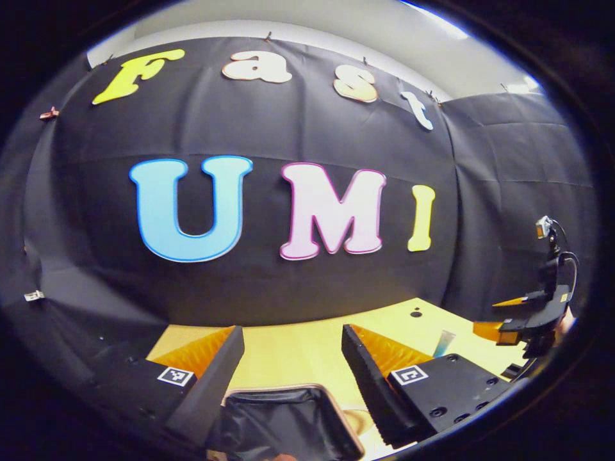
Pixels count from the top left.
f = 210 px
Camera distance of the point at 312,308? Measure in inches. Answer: The depth is 26.6 in.
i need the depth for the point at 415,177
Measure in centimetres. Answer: Around 72.7 cm.
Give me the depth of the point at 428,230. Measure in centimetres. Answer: That's 78.6 cm.
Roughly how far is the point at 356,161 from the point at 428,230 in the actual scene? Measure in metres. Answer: Roughly 0.470 m.
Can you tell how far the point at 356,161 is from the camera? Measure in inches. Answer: Approximately 25.4 in.
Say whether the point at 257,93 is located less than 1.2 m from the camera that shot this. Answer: Yep
